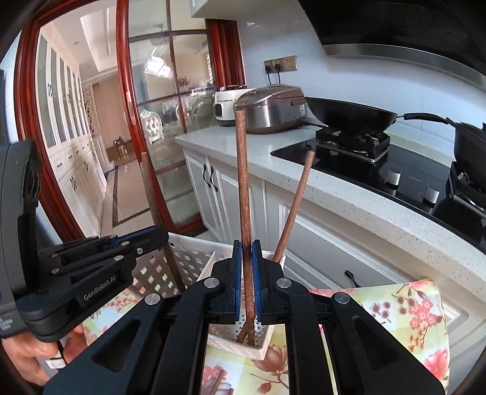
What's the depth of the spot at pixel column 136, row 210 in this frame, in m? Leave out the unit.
1.963
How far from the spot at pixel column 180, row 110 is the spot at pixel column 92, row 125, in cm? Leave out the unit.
408.2
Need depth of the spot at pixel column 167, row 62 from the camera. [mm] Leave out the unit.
935
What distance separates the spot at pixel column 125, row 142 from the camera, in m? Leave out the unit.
4.518
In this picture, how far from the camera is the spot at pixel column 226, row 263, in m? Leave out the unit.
0.100
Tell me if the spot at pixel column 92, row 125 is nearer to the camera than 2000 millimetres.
no
